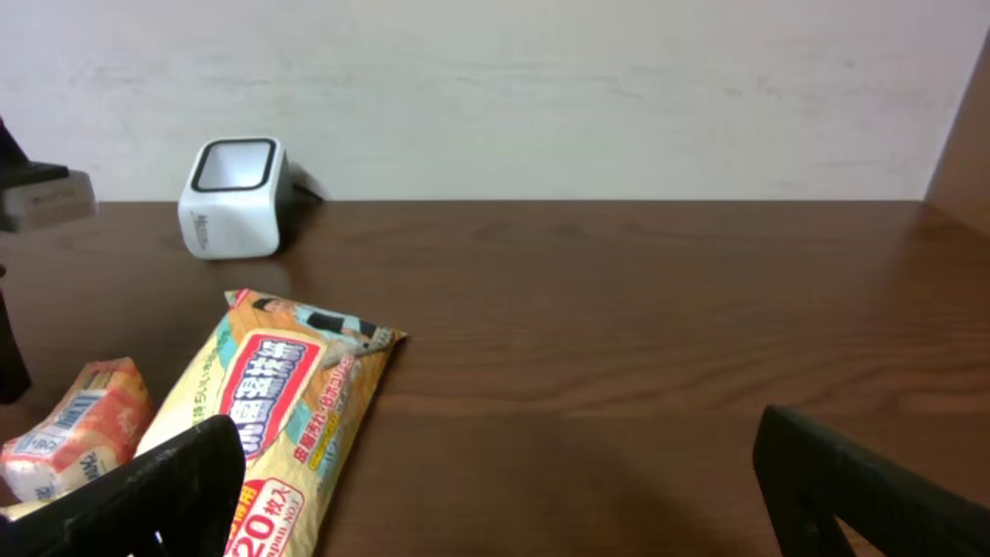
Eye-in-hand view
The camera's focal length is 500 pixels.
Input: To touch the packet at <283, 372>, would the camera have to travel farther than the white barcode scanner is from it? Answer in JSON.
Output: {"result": "no"}
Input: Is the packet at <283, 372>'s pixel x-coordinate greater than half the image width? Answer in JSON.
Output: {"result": "no"}
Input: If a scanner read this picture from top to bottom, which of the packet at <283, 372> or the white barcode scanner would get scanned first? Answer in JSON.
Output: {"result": "the white barcode scanner"}
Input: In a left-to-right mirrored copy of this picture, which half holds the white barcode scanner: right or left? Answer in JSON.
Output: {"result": "right"}
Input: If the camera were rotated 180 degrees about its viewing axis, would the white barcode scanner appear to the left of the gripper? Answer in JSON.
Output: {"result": "no"}
